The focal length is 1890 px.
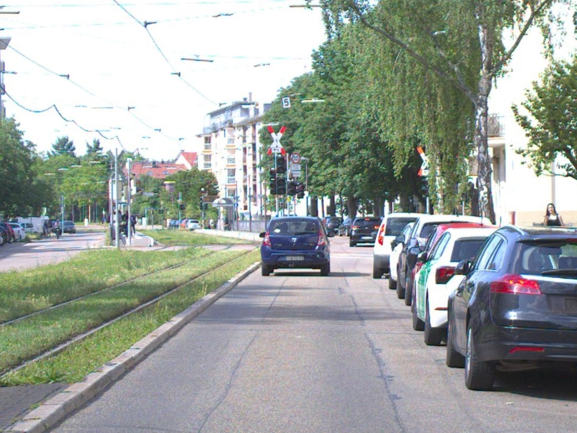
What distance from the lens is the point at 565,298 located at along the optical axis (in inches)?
628

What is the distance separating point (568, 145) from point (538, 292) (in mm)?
45484

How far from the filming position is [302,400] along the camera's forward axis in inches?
604

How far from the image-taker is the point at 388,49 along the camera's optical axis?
57.6 m

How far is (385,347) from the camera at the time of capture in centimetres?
2138

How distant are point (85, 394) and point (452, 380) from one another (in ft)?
13.6

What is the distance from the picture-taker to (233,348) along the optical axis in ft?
67.3

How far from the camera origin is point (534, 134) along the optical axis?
2710 inches

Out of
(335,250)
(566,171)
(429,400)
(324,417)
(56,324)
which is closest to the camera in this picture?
(324,417)

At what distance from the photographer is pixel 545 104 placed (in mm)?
68526

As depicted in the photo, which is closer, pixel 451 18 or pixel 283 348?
pixel 283 348

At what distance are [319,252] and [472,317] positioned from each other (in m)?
28.2

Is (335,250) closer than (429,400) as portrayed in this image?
No

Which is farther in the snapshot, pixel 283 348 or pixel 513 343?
pixel 283 348

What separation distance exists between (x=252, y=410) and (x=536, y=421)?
2.16 meters

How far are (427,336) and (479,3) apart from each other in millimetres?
19511

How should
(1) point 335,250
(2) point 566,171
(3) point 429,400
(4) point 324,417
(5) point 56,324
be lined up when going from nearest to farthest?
1. (4) point 324,417
2. (3) point 429,400
3. (5) point 56,324
4. (1) point 335,250
5. (2) point 566,171

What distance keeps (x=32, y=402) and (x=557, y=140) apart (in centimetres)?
4814

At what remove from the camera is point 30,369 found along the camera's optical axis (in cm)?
1666

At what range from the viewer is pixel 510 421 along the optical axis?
559 inches

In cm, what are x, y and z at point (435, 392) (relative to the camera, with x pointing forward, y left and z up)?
(1627, -127, -151)

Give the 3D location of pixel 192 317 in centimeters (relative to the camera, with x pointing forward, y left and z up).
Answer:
(2495, 126, -133)

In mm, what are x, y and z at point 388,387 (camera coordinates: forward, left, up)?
(16590, -879, -1492)
